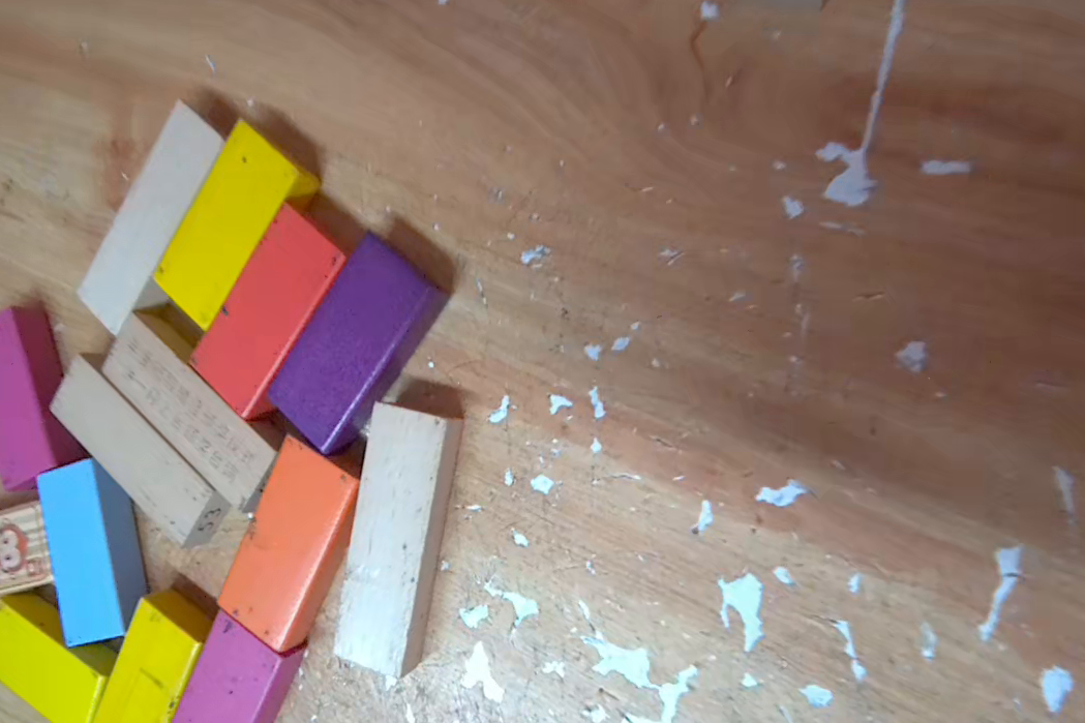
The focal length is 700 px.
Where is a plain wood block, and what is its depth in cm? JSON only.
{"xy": [416, 441], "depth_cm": 20.7}
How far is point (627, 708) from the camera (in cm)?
19.9
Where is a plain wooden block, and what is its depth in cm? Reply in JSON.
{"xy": [222, 445], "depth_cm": 23.0}
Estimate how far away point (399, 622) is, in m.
0.209
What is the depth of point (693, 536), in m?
0.192
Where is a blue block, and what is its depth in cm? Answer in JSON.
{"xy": [85, 505], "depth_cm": 25.0}
